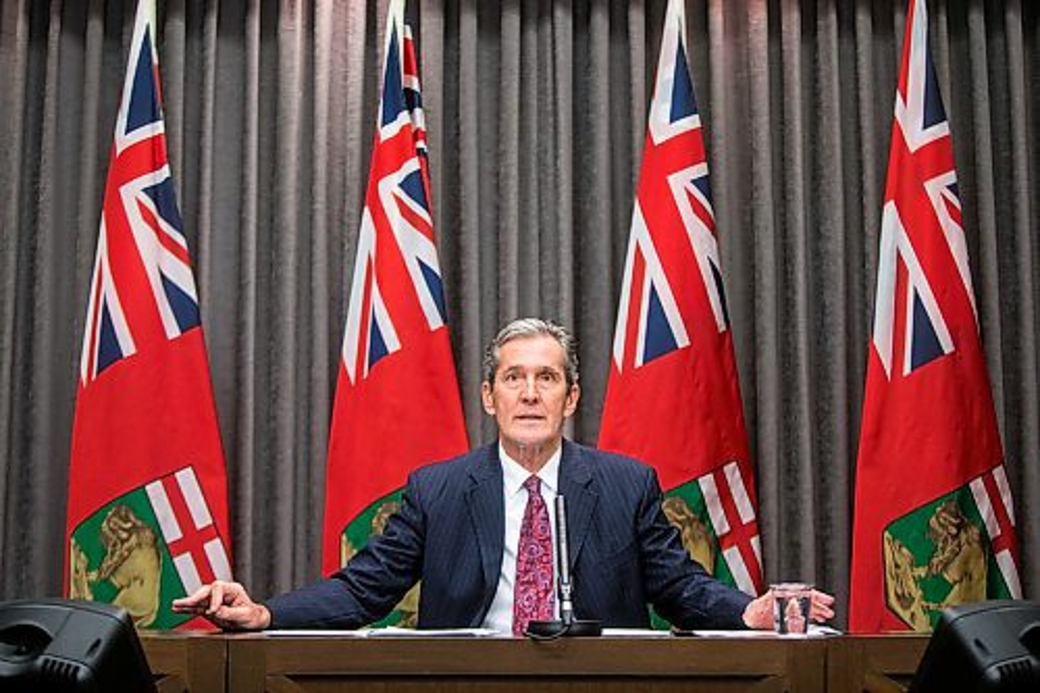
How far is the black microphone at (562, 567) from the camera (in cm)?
238.7
